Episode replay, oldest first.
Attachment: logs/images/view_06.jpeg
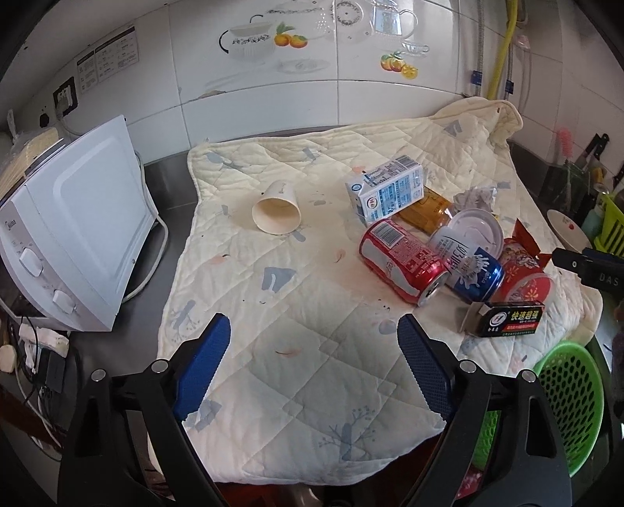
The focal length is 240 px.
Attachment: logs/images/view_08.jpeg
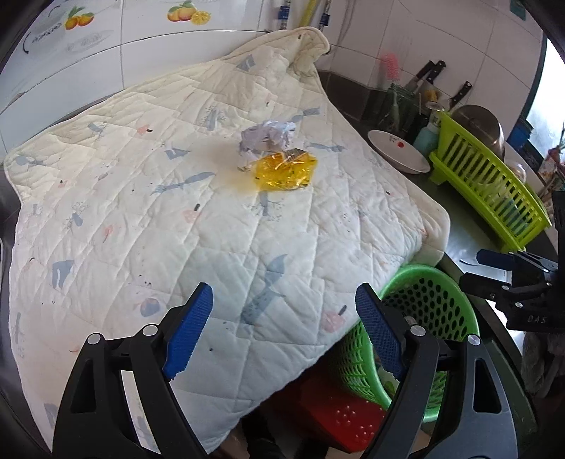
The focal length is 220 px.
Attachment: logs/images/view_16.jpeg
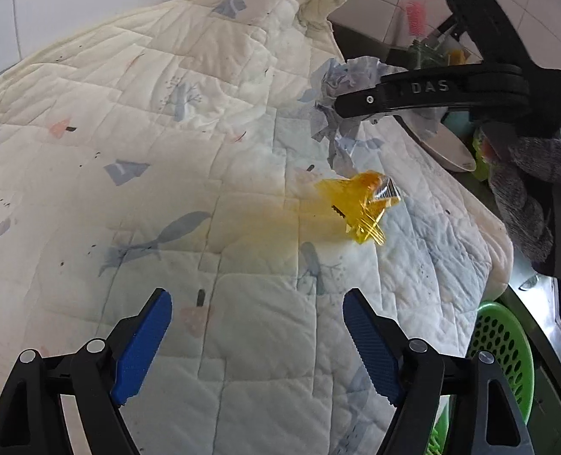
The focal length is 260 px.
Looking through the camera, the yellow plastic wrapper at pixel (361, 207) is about 19 centimetres away.
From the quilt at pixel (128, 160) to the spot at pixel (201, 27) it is 19 centimetres.
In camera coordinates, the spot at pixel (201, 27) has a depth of 25 centimetres.
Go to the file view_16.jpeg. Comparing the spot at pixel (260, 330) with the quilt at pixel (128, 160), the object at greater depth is the quilt at pixel (128, 160).
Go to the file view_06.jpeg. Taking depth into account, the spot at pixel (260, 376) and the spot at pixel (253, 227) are 25 centimetres apart.
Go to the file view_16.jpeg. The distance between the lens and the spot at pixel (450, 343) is 20 centimetres.
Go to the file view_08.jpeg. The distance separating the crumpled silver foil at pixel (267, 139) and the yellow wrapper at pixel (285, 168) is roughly 5 centimetres.
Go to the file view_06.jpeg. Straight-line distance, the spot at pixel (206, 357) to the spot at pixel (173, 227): 44 centimetres.
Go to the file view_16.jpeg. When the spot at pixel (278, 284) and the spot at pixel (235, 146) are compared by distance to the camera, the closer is the spot at pixel (278, 284).
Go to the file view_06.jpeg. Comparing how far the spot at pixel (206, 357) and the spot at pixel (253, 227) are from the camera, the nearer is the spot at pixel (206, 357).
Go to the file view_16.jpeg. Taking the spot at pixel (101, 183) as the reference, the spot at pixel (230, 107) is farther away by 10 centimetres.
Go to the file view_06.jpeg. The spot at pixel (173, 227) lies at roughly 43 centimetres from the camera.
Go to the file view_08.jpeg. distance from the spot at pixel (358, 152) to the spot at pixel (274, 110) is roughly 21 centimetres
